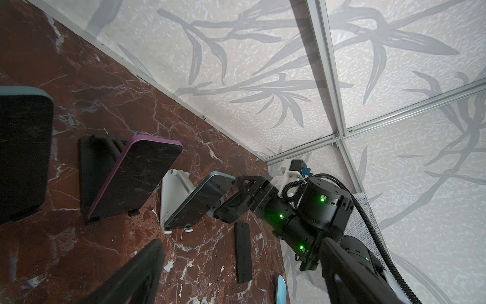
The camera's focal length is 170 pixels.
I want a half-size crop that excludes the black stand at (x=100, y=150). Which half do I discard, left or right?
left
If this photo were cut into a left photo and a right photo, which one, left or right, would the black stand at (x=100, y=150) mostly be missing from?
right
